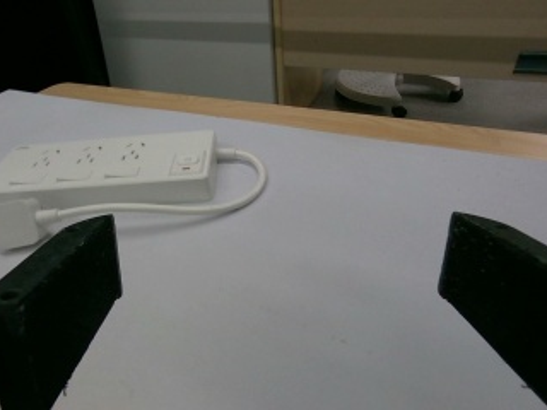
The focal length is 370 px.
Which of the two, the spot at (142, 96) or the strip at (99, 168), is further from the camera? When the spot at (142, 96) and the strip at (99, 168) are compared by camera distance, the farther is the spot at (142, 96).
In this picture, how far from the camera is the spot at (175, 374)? From the viewpoint of this photo, the spot at (175, 374) is 197 mm away.
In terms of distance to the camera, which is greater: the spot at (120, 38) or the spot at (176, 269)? Between the spot at (120, 38) and the spot at (176, 269), the one lying at greater depth is the spot at (120, 38).
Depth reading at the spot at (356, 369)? The spot at (356, 369) sits 197 mm from the camera.
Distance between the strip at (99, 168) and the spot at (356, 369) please The distance of the strip at (99, 168) from the spot at (356, 369) is about 267 mm.
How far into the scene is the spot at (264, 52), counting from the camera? The spot at (264, 52) is at a depth of 1448 mm.
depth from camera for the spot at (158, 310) The spot at (158, 310) has a depth from the camera of 231 mm.
